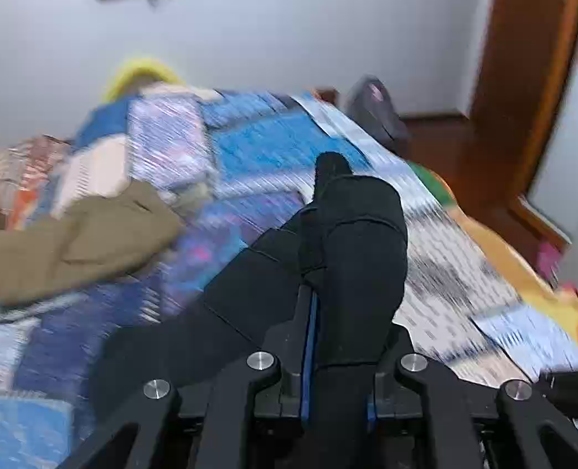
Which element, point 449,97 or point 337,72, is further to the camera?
point 449,97

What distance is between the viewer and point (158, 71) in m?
1.355

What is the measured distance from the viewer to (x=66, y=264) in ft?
1.300

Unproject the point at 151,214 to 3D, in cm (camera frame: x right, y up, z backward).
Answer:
(-20.2, 2.7, -47.2)

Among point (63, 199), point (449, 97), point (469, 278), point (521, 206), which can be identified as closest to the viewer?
point (469, 278)

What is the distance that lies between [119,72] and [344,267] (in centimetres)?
160.3

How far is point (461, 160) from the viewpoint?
178.2cm

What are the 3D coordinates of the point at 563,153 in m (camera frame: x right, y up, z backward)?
(1.108, 0.320, -1.029)

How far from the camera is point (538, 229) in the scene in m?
1.229

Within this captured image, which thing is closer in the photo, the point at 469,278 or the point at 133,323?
the point at 133,323

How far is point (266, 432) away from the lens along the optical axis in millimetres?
73

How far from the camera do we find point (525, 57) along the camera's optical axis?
58.73 inches

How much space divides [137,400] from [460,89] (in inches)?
103.32

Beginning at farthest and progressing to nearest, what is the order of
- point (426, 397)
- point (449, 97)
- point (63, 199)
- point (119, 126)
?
point (449, 97)
point (119, 126)
point (63, 199)
point (426, 397)

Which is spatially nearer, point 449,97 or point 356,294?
point 356,294

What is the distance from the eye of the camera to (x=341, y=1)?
1.440 metres

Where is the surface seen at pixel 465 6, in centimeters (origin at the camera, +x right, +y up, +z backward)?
(110.8, 149.8, -164.8)

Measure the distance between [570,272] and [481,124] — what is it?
1562 millimetres

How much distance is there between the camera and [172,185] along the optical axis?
1.938 ft

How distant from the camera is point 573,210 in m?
1.053

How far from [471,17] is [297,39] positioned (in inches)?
51.10

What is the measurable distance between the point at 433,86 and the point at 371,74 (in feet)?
1.797

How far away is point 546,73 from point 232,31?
1.749 metres
